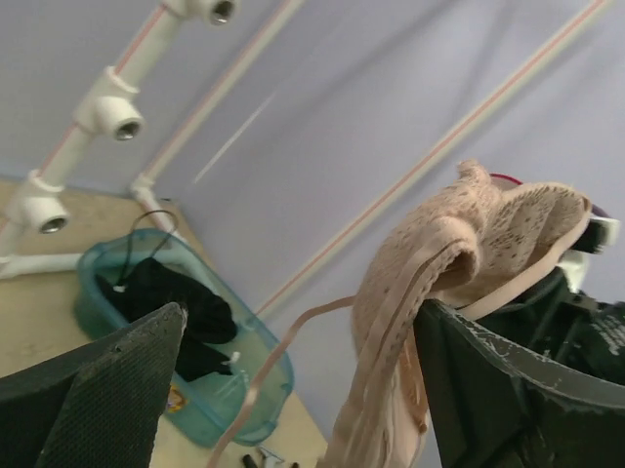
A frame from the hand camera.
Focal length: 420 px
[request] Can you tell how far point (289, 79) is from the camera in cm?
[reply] Estimated at 93.1 cm.
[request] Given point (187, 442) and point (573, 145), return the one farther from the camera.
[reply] Point (573, 145) sits farther back.
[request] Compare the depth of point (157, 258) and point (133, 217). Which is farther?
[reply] I'd go with point (133, 217).
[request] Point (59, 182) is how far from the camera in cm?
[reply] 46.8 cm from the camera.
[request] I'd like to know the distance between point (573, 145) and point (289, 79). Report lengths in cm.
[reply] About 58.0 cm.
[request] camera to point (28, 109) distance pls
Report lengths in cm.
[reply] Close to 63.3 cm.
